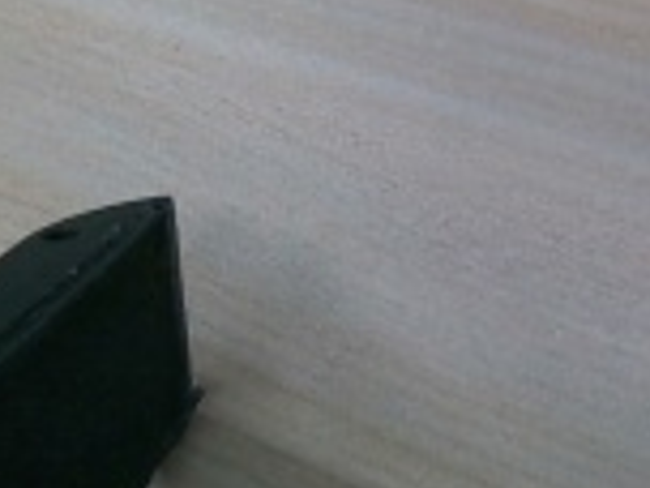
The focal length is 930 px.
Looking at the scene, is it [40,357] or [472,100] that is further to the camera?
[472,100]

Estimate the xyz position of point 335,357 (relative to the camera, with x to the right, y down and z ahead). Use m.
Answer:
(0.002, 0.012, 0.106)

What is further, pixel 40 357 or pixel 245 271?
pixel 245 271

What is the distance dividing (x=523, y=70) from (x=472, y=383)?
0.131ft

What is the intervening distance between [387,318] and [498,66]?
35 mm

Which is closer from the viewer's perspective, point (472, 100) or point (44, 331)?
point (44, 331)

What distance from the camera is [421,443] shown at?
0.330ft

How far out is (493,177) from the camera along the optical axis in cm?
11.0

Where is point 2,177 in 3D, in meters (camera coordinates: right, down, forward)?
(-0.038, -0.008, 0.123)

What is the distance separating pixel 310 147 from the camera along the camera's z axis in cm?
11.6

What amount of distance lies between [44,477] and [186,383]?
0.108 feet

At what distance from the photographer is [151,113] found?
0.122m

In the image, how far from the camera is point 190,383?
0.351 feet

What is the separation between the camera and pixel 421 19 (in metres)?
0.120

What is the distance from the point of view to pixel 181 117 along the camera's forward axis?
0.398ft

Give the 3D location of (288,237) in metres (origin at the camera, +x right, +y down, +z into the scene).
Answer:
(-0.004, -0.001, 0.112)

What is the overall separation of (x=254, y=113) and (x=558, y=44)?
3.9cm

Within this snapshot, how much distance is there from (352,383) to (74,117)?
5.0cm

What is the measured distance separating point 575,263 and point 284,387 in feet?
0.114

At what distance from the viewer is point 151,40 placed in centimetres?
12.7

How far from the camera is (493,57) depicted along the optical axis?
0.379 feet
